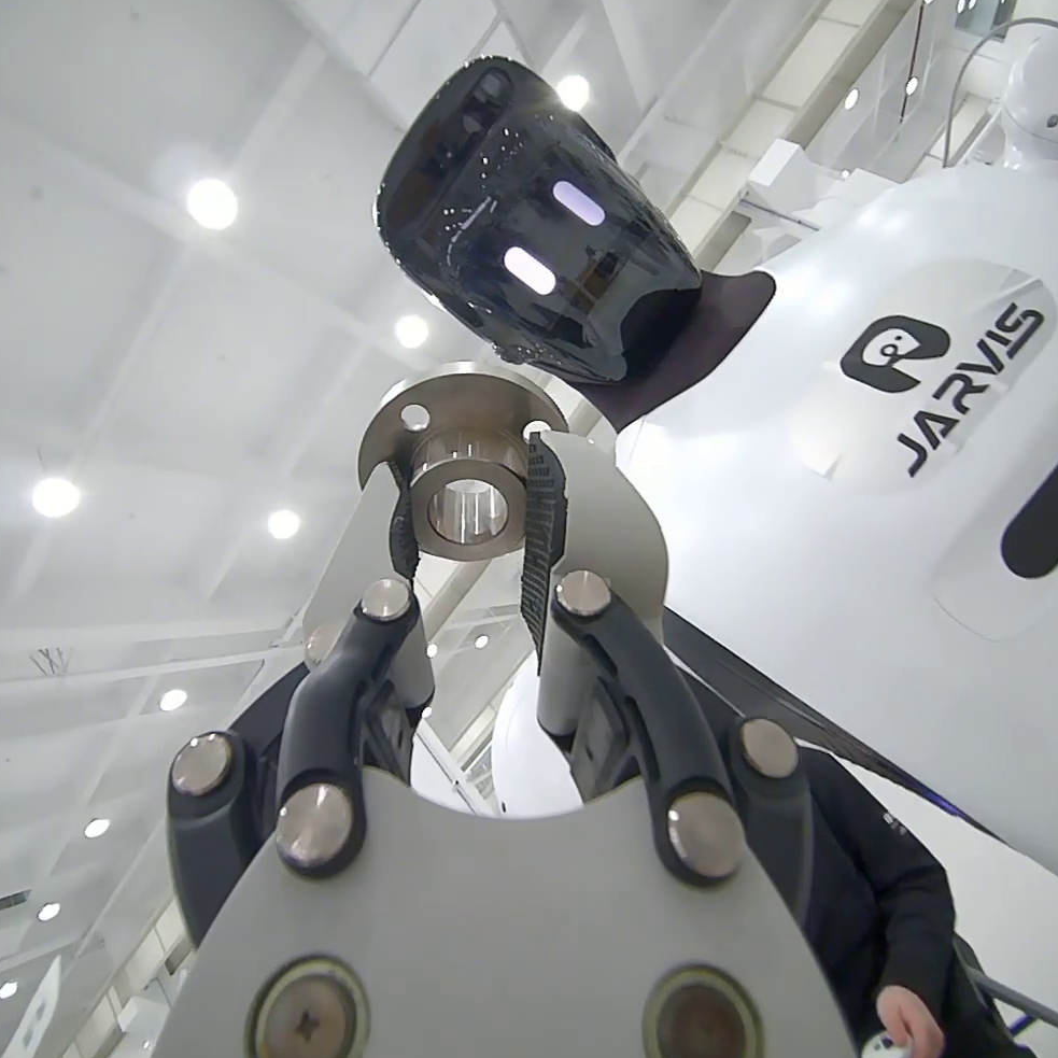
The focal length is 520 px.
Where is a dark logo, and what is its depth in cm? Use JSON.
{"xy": [894, 339], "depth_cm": 18.8}
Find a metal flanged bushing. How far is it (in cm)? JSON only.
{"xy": [450, 429], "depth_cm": 13.1}
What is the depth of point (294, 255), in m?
3.477
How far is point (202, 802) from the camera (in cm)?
6.5
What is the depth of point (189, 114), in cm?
277.2
